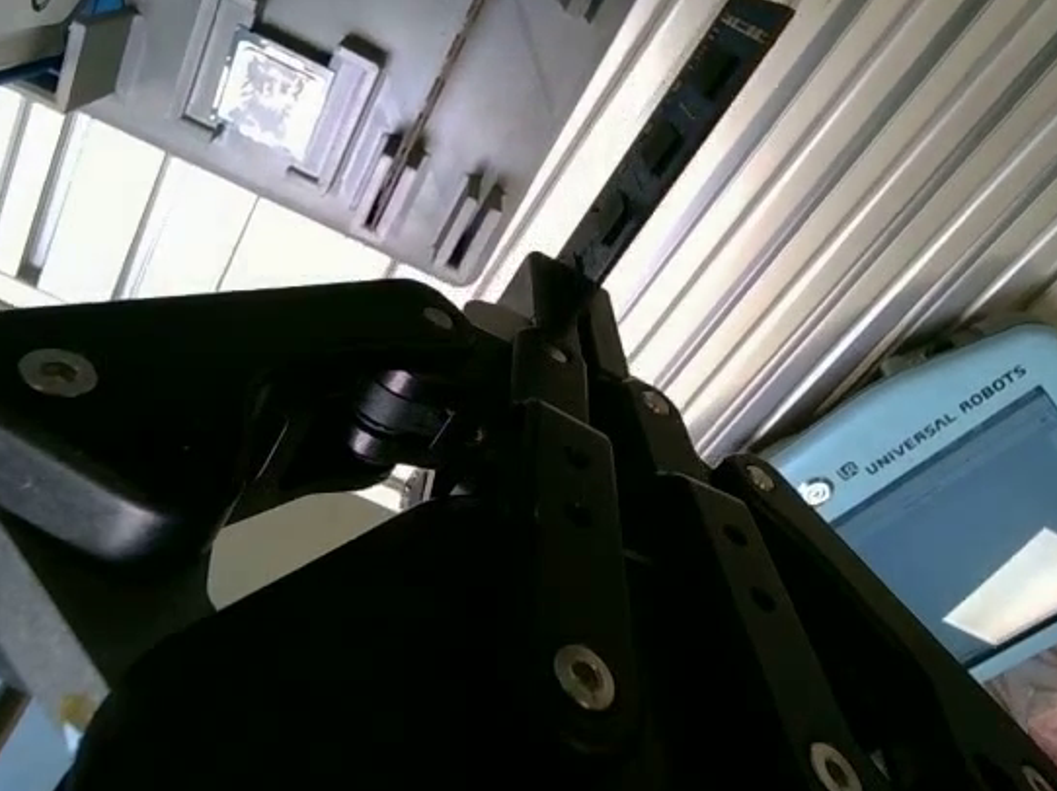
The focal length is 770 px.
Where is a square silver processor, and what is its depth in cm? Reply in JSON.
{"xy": [270, 98], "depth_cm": 28.5}
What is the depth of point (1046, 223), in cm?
33.4
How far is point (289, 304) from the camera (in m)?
0.095
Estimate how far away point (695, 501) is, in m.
0.094
